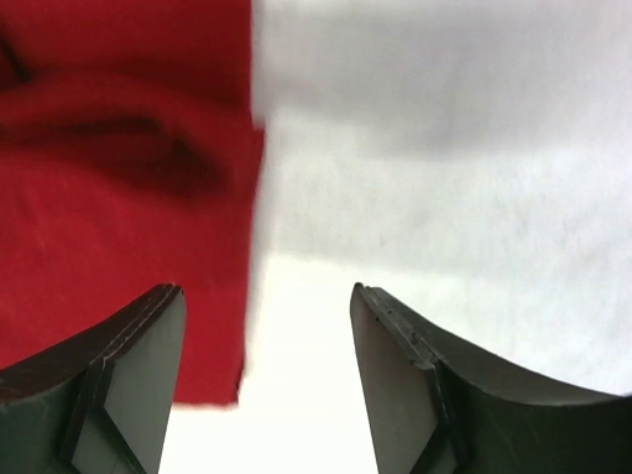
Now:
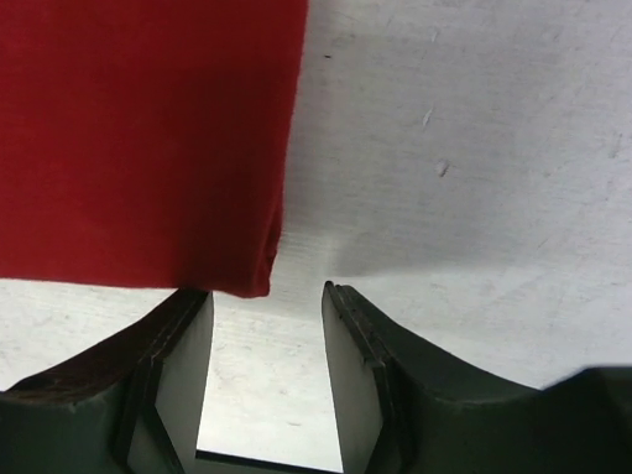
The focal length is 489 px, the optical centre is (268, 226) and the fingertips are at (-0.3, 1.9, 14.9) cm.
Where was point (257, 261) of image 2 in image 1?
[227, 384]
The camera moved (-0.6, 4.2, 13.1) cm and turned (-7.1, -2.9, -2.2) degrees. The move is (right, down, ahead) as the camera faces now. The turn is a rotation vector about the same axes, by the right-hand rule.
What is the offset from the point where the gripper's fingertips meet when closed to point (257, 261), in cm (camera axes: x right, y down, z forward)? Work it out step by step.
Match in image 1: (227, 384)
Lens distortion: small
Without the rotation = (227, 384) rotated by (7.1, 2.9, 2.2) degrees = (248, 318)
Disparity in y = 318 - 261 = 57 px
Pixels from centre = 318 - 226 = 92 px
Depth = (focal length · move down - pixels from centre · move ahead) / disparity = (489 · 4.2 - 92 · 13.1) / 57 = (2053.8 - 1205.2) / 57 = 848.6 / 57 = 14.9 cm
Right of the camera = (x - centre x) · depth / focal length = (257 - 268) · 14.9 / 489 = -0.3 cm
Down from the camera = (y - centre y) · depth / focal length = (261 - 226) · 14.9 / 489 = 1.1 cm
Offset = (right, down, depth) - fingertips = (-0.3, 1.1, 14.9) - (-0.3, 1.9, 14.9) = (0.0, -0.8, 0.0) cm
Between the fingers? yes
